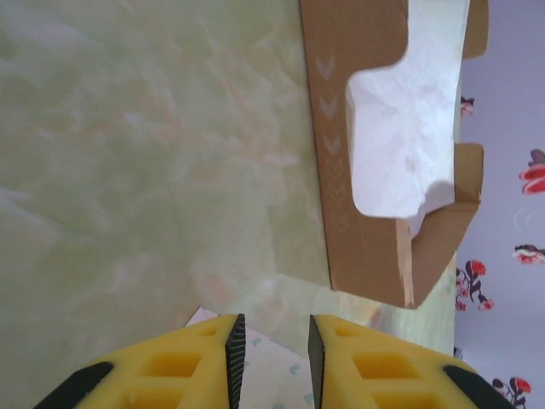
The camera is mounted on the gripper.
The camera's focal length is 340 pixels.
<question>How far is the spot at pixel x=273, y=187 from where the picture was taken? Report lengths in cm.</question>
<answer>about 17.9 centimetres</answer>
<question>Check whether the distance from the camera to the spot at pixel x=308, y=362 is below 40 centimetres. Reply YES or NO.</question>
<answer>YES</answer>
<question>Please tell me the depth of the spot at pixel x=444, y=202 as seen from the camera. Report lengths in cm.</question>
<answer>about 34.7 centimetres</answer>
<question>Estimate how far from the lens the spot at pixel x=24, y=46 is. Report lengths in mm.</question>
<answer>about 92 millimetres</answer>
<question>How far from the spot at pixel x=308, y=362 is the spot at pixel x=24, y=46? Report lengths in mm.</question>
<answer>about 219 millimetres</answer>
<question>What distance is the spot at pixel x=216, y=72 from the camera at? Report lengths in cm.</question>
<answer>about 14.3 centimetres</answer>
